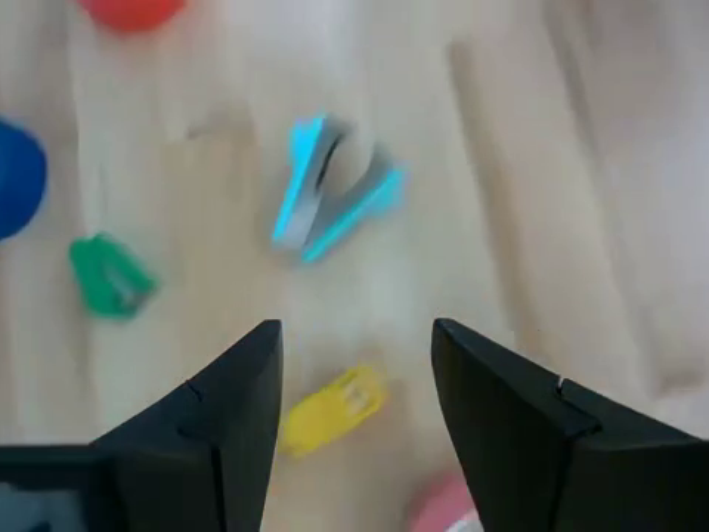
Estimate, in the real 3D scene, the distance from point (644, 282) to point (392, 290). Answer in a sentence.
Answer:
It comes to 9.2 cm.
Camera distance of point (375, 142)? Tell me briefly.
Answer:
Estimated at 20.4 cm.
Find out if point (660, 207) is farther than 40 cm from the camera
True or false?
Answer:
False
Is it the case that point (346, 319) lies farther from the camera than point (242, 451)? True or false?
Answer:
True
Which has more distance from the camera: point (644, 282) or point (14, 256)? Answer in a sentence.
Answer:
Point (14, 256) is the more distant one.
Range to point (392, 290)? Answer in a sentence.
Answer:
It's about 19.5 cm away.
